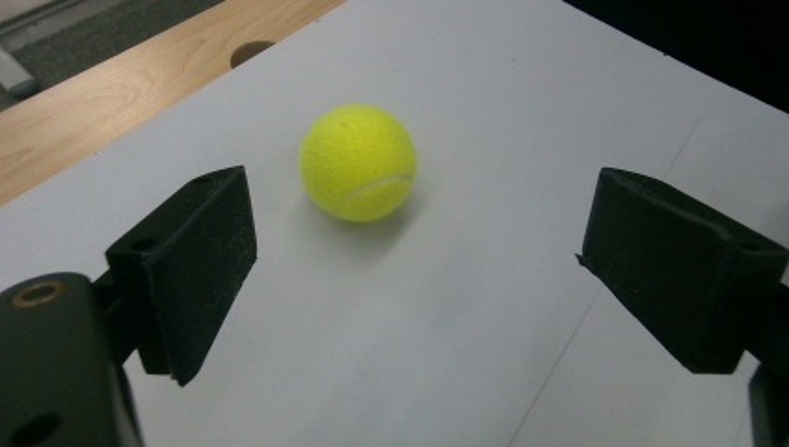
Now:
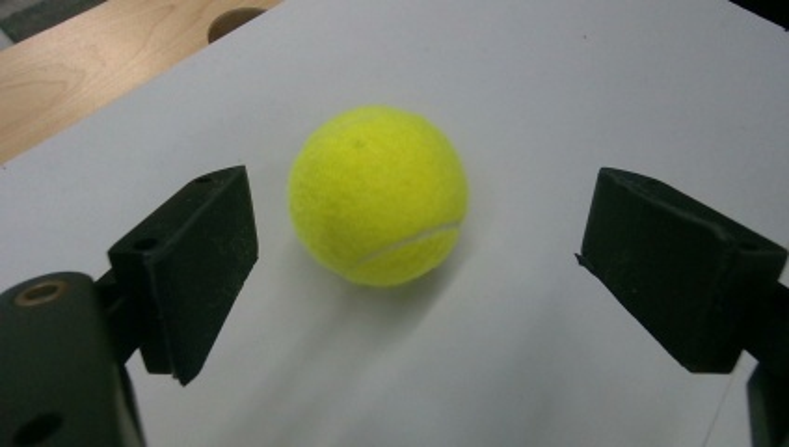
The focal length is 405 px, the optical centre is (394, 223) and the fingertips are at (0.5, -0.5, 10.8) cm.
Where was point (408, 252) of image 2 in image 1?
[376, 191]
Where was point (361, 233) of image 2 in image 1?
[346, 178]
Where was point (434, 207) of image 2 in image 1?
[391, 162]
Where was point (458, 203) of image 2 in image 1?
[408, 163]
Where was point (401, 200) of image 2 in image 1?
[370, 156]
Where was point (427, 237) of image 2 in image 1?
[387, 181]
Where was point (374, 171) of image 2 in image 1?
[353, 140]
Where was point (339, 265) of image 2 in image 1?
[332, 202]
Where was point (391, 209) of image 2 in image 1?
[364, 162]
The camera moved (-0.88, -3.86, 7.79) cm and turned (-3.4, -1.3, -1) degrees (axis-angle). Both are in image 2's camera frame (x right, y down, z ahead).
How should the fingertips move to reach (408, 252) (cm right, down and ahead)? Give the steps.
Same point in image 1: (376, 191)
Lens distortion: small
Corrected for the turn = (376, 191) rotated by (3.4, 1.3, 1) degrees = (386, 166)
Shift in y = 166 − 252 = -86 px
Pixels from centre = 166 − 223 = -57 px
Depth = (focal length × move down − pixels from centre × move ahead) ÷ shift = (405 × (-3.86) − (-57) × 7.79) ÷ (-86) = (-1563.3 − (-444.03)) ÷ (-86) = -1119.27 ÷ (-86) = 13.0 cm
Right of the camera = (x − centre x) × depth ÷ focal length = (408 − 394) × 13.0 ÷ 405 = 0.4 cm
Down from the camera = (y − centre y) × depth ÷ focal length = (252 − 223) × 13.0 ÷ 405 = 0.9 cm
Offset = (right, down, depth) − fingertips = (0.4, 0.9, 13.0) − (0.5, -0.5, 10.8) = (-0.1, 1.4, 2.2) cm
Is that point where the fingertips would close? no
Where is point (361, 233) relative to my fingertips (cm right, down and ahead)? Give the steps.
Same point in image 1: (346, 178)
Lens distortion: small
Corrected for the turn = (346, 178) rotated by (3.4, 1.3, 1) degrees = (356, 153)
Shift in y = 153 − 233 = -80 px
Pixels from centre = 153 − 223 = -70 px
Depth = (focal length × move down − pixels from centre × move ahead) ÷ shift = (405 × (-3.86) − (-70) × 7.79) ÷ (-80) = (-1563.3 − (-545.3)) ÷ (-80) = -1018 ÷ (-80) = 12.7 cm
Right of the camera = (x − centre x) × depth ÷ focal length = (361 − 394) × 12.7 ÷ 405 = -1.0 cm
Down from the camera = (y − centre y) × depth ÷ focal length = (233 − 223) × 12.7 ÷ 405 = 0.3 cm
Offset = (right, down, depth) − fingertips = (-1.0, 0.3, 12.7) − (0.5, -0.5, 10.8) = (-1.5, 0.8, 1.9) cm
Is that point where the fingertips would close? no
